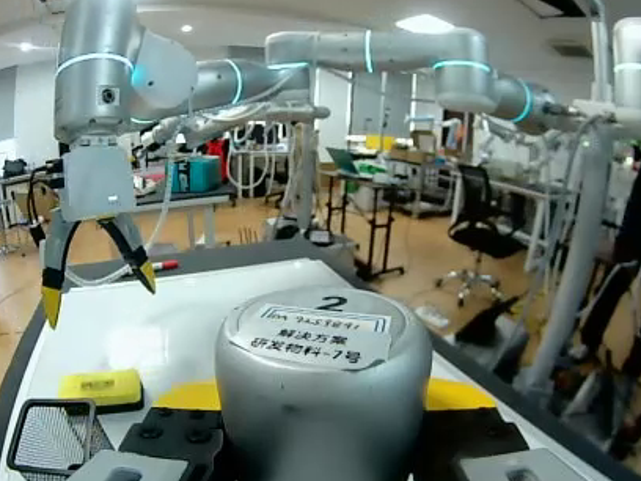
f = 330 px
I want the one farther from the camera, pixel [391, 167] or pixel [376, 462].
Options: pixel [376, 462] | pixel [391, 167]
pixel [391, 167]
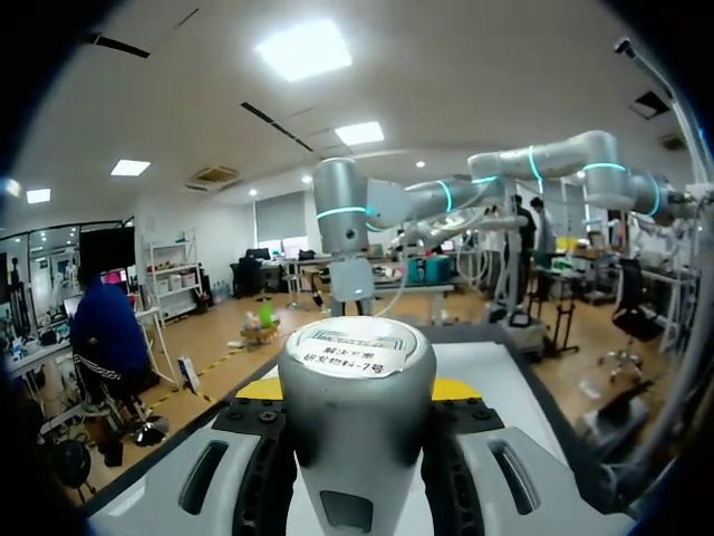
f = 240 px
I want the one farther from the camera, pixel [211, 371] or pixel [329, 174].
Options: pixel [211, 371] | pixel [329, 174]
pixel [211, 371]
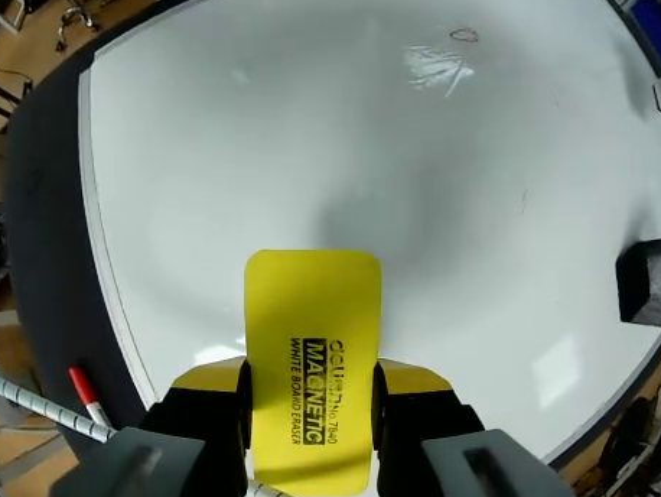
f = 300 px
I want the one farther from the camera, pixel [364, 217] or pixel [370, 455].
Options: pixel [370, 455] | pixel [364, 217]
pixel [364, 217]
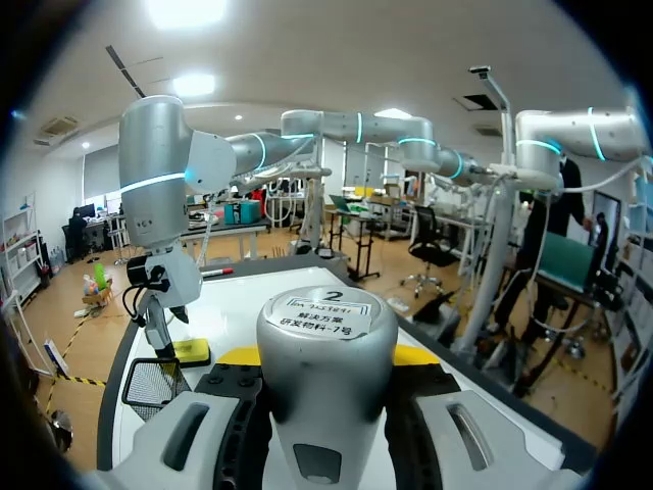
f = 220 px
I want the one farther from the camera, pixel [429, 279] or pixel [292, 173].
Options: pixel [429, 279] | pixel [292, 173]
pixel [429, 279]
